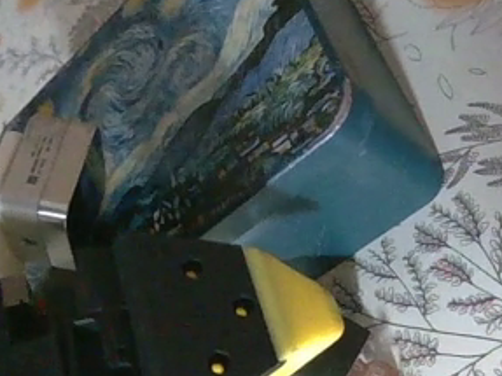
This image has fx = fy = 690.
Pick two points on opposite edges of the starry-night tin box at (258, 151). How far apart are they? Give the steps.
Real span ≈ 14.4 cm
Edge pixels: (122, 6), (353, 252)
Span in pixels = sqrt((353 - 122)^2 + (252 - 6)^2) = 337 px
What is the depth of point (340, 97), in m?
0.208
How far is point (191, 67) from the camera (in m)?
0.255
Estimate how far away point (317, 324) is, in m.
0.209
